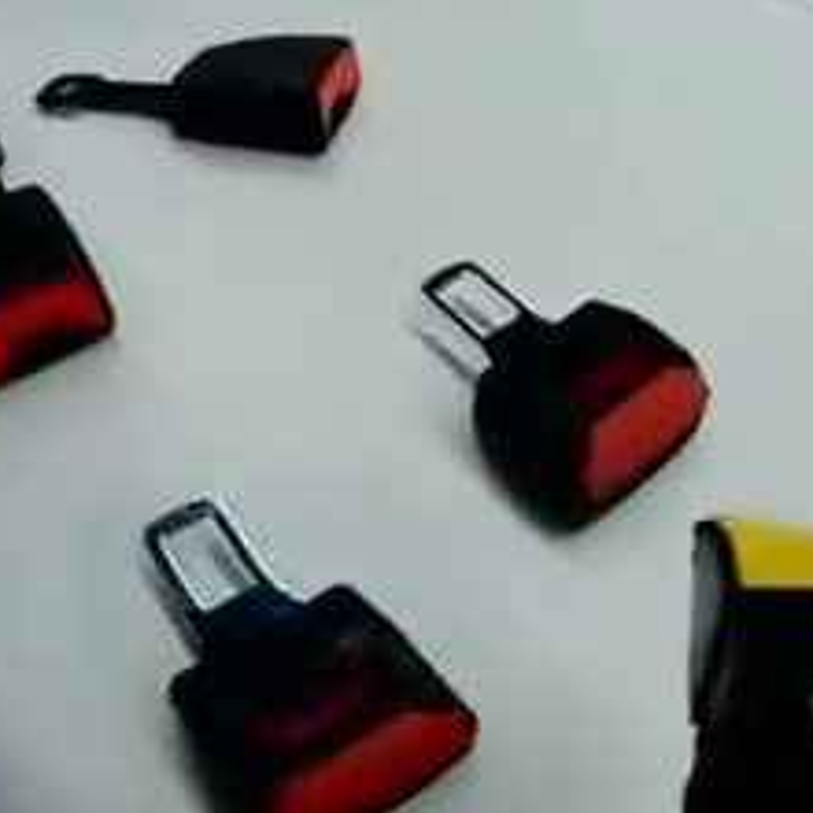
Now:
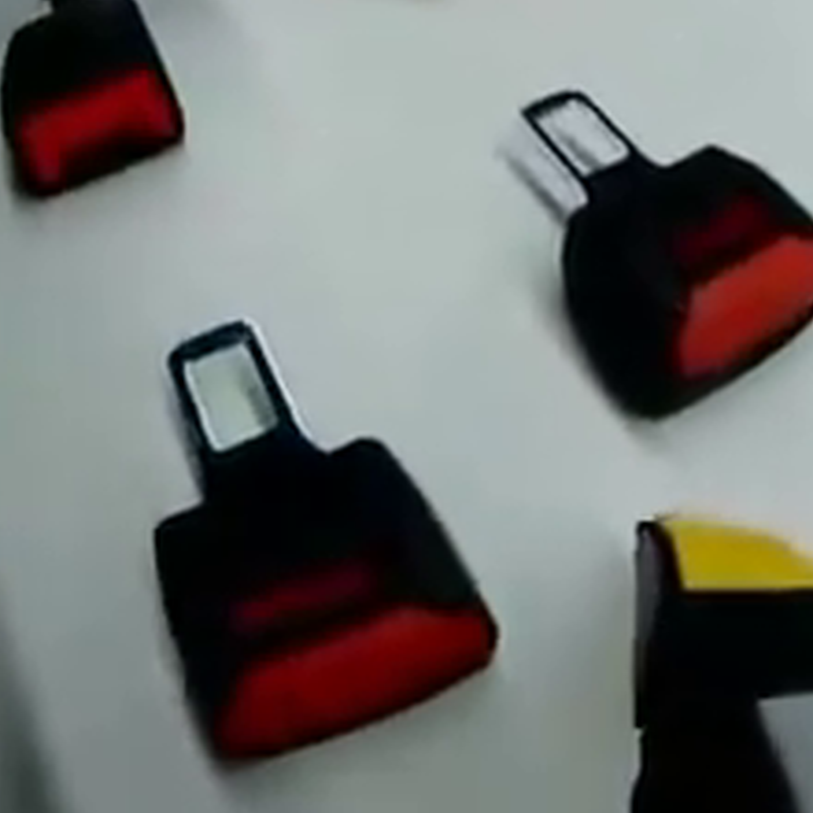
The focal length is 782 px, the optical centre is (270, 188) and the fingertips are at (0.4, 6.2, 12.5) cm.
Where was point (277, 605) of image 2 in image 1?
[292, 724]
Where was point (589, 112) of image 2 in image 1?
[481, 280]
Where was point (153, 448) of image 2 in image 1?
[144, 618]
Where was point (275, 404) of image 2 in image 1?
[248, 567]
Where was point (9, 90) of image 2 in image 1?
out of view
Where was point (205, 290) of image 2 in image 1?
[158, 471]
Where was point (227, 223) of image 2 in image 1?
[168, 406]
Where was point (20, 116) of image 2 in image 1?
out of view
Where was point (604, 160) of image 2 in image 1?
[499, 322]
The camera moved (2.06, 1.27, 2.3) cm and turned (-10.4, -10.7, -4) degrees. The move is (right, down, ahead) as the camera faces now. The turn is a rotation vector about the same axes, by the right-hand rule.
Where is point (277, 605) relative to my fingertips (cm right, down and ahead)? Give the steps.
Same point in image 1: (292, 724)
Lens distortion: large, but it mostly cancels out here
Without the rotation = (292, 724) rotated by (10.4, 10.7, 4) degrees = (401, 549)
Disparity in x = 401 − 277 = 124 px
Pixels from centre = 401 − 270 = 131 px
Depth = (focal length × move right − pixels from centre × move ahead) / disparity = (782 × 2.06 − 131 × 2.3) / 124 = (1610.92 − 301.3) / 124 = 1309.62 / 124 = 10.6 cm
Right of the camera ≈ 0.1 cm
Down from the camera ≈ 6.3 cm
From the fingertips = (right, down, depth) − fingertips = (0.1, 6.3, 10.6) − (0.4, 6.2, 12.5) = (-0.3, 0.1, -1.9) cm
Would the fingertips close on that exact spot? yes
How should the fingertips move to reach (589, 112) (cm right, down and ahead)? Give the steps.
Same point in image 1: (481, 280)
Lens distortion: too large to triangulate
Depth ≈ 19.0 cm
Right of the camera ≈ 8.2 cm
Down from the camera ≈ -2.0 cm
From the fingertips = (right, down, depth) − fingertips = (8.2, -2.0, 19.0) − (0.4, 6.2, 12.5) = (7.8, -8.2, 6.5) cm
Would the fingertips close on that exact spot? no
